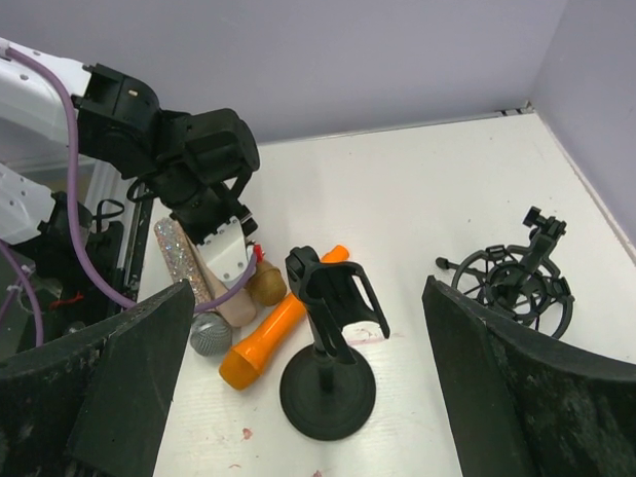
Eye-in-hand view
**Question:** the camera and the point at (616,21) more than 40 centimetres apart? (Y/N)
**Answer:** Y

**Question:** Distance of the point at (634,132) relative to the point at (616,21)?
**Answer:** 15.9 centimetres

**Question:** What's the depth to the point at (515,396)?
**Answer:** 7.9 centimetres

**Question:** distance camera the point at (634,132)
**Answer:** 54.5 centimetres

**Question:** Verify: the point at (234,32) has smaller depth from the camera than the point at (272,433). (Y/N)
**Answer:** N

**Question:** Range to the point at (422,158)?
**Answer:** 69.5 centimetres

